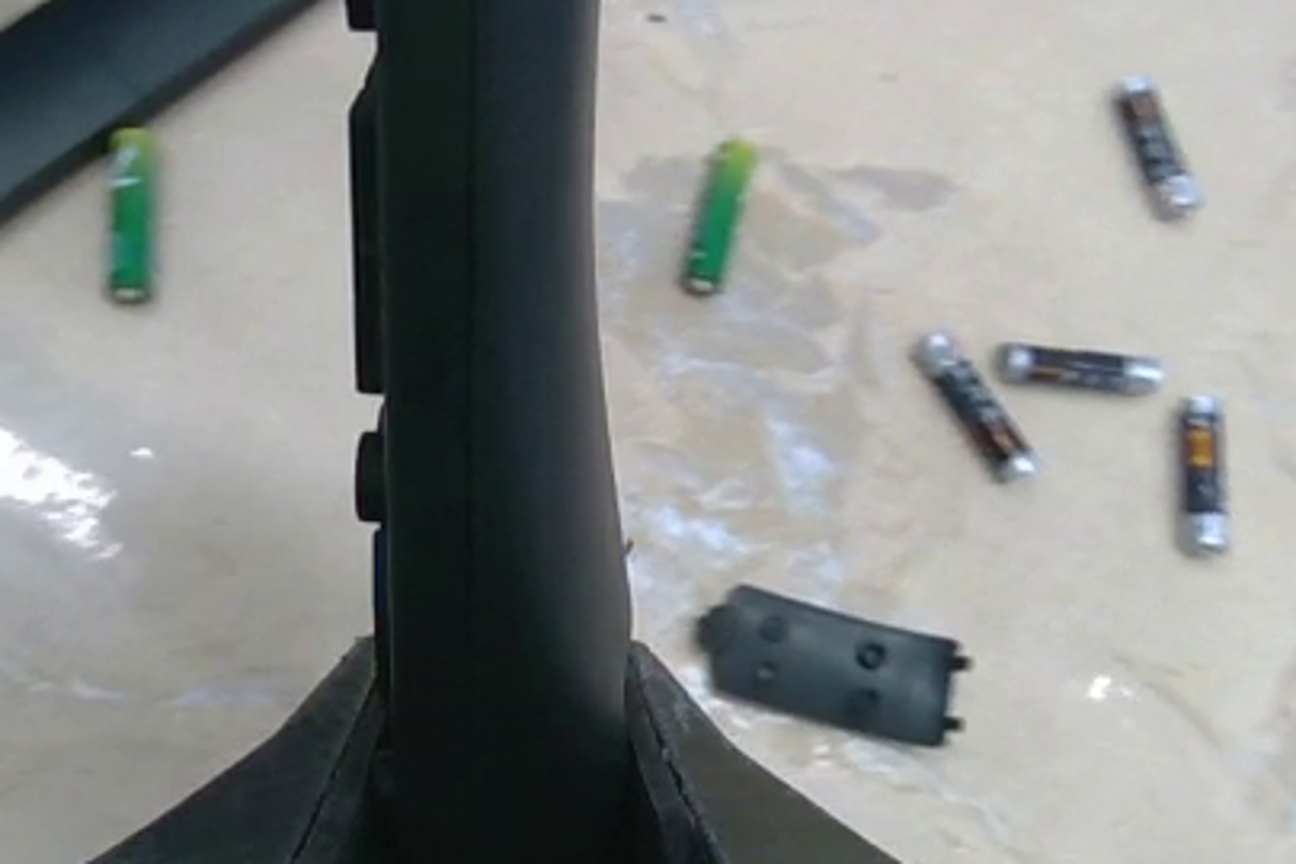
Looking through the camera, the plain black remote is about 31.0 centimeters away.
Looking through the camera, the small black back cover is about 29.9 centimeters away.
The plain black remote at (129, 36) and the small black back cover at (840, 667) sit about 23.2 centimeters from each other.
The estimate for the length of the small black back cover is 6.3 centimeters.
